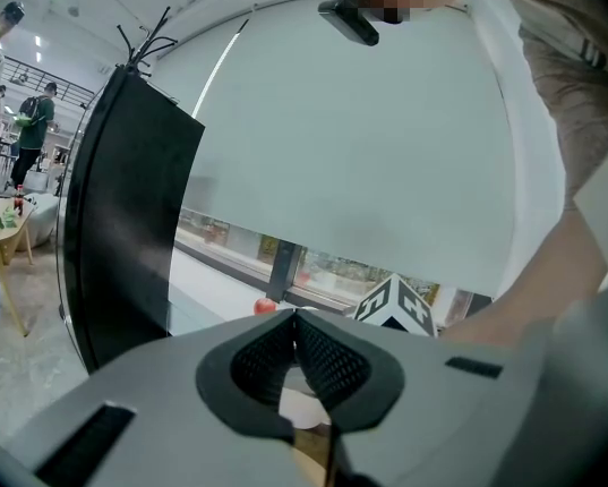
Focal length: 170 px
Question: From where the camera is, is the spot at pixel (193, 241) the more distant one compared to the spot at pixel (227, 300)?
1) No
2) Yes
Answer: 2

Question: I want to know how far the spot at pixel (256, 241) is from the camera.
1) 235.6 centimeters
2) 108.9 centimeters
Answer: 2

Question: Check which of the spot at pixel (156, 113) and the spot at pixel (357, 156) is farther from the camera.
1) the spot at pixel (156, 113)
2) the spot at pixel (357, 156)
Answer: 2

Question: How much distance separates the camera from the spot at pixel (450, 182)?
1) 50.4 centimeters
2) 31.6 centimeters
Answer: 1

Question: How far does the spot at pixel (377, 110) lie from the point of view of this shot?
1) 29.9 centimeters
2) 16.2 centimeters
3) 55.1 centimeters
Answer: 3

